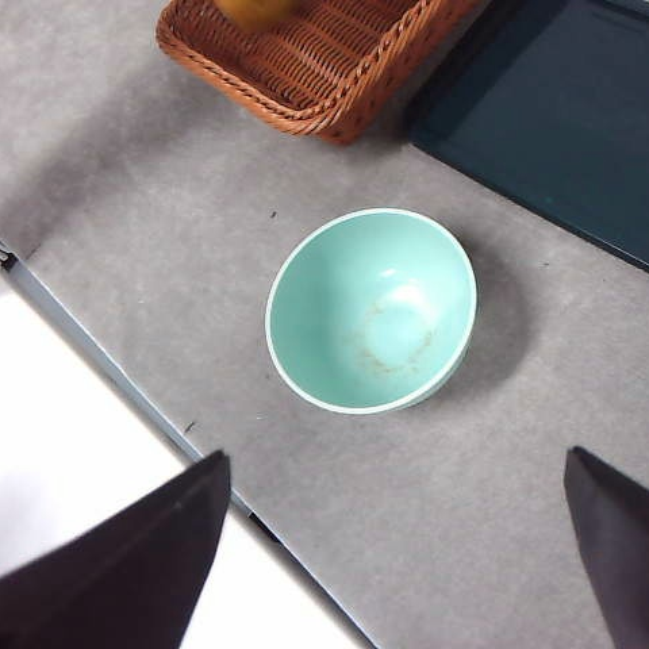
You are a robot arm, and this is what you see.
(1) sideways and vertical correction to aim the gripper at the tray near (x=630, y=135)? [mm]
Solution: Roughly 145 millimetres right and 43 millimetres up.
(2) what in-plane offset gets the end effector aligned with the basket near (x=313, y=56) in the wrist cam view
[mm]
Solution: Needs 66 millimetres left and 93 millimetres up to point at the basket.
(3) In a straight line, how far is the bowl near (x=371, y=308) from the fingertips? [mm]
Solution: It's 269 millimetres.
